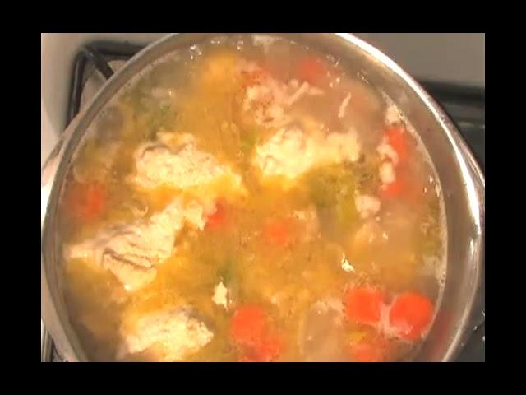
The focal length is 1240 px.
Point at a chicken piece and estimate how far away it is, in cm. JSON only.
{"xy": [138, 243], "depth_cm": 72.6}
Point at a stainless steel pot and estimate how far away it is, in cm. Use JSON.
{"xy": [422, 119], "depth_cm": 76.1}
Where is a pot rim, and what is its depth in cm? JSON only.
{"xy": [162, 49], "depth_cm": 74.7}
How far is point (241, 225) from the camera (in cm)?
74.8
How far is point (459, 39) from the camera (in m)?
0.823
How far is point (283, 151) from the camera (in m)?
0.753
